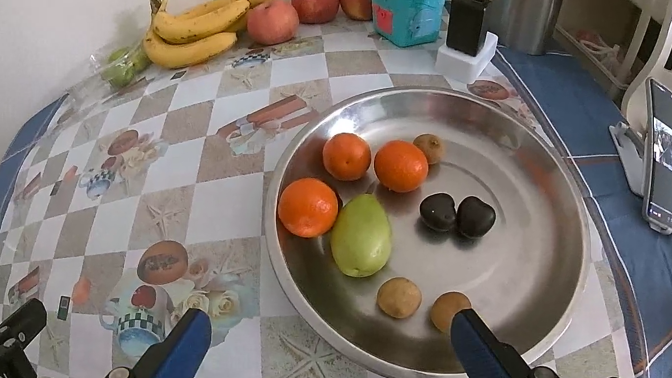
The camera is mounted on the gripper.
Could you tell me the width of the pear at x=360, y=236? Reply in plain English.

The pear at x=360, y=236 measures 3.8 centimetres across.

What's the span of the pear at x=360, y=236 along its longest direction? Reply in plain English.

Taking its longest dimension, the pear at x=360, y=236 measures about 5.3 centimetres.

Is the mandarins at x=309, y=207's width under 7.8 centimetres? Answer yes or no.

Yes

Jaw opening for the longans at x=399, y=297? Reply in plain English.

To fit around the longans at x=399, y=297, the fingers should spread 2.7 centimetres.

Estimate depth: the mandarins at x=309, y=207. Reply in plain English.

In this image, the depth of the mandarins at x=309, y=207 is roughly 17.9 centimetres.

Which is the far one, the steel bowl at x=429, y=234 or the longans at x=399, y=297? Reply in plain English.

When the steel bowl at x=429, y=234 and the longans at x=399, y=297 are compared by camera distance, the farther is the steel bowl.

Between the pear at x=360, y=236 and the mandarins at x=309, y=207, how far is it? Reply in plain English.

The mandarins at x=309, y=207 and the pear at x=360, y=236 are 3.5 centimetres apart.

